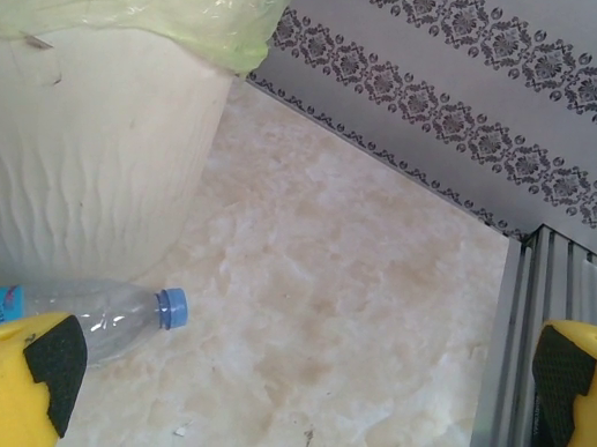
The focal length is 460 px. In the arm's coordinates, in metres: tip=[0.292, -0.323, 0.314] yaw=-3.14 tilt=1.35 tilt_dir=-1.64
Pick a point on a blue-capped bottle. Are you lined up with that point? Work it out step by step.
Blue-capped bottle: pixel (119, 314)
Going straight down, the gripper lands: below the picture
Gap right in the picture ~ -0.073 m
Gap up in the picture ~ 0.163 m
Picture right, in the arm's axes = (cos(yaw), sin(yaw)) = (cos(-3.14), sin(-3.14)) = (-1.000, -0.002)
Picture up, in the arm's axes = (-sin(yaw), cos(yaw)) = (0.002, -1.000)
Move = gap right * picture right + gap up * picture up = -0.073 * (-1.000, -0.002) + 0.163 * (0.002, -1.000) = (0.073, -0.163) m
Target = tip + move = (0.292, -0.323) + (0.073, -0.163) = (0.365, -0.486) m
Length of the move = sqrt(0.073**2 + (-0.163)**2) = 0.179 m
Lined up (within 0.02 m)? 0.179 >= 0.02, so no
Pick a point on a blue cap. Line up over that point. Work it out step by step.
Blue cap: pixel (172, 302)
Going straight down, the gripper lands: below the picture
Gap right in the picture ~ -0.033 m
Gap up in the picture ~ 0.162 m
Picture right, in the arm's axes = (cos(yaw), sin(yaw)) = (cos(-3.14), sin(-3.14)) = (-1.000, -0.002)
Picture up, in the arm's axes = (-sin(yaw), cos(yaw)) = (0.002, -1.000)
Move = gap right * picture right + gap up * picture up = -0.033 * (-1.000, -0.002) + 0.162 * (0.002, -1.000) = (0.033, -0.162) m
Target = tip + move = (0.292, -0.323) + (0.033, -0.162) = (0.325, -0.485) m
Length of the move = sqrt(0.033**2 + (-0.162)**2) = 0.165 m
Lined up to begin with (within 0.02 m)? 0.165 >= 0.02, so no
